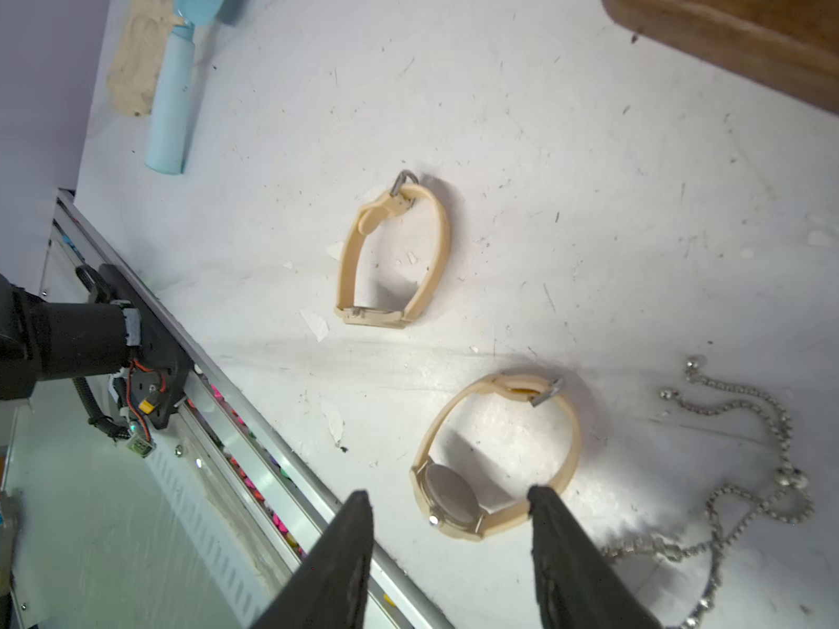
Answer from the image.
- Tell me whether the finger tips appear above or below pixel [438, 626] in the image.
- Above
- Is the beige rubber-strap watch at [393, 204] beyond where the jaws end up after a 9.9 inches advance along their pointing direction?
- Nope
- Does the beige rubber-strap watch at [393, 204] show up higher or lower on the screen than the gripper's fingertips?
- Higher
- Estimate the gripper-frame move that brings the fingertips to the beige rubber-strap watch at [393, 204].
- Left by 1.2 inches, up by 2.0 inches, forward by 4.7 inches
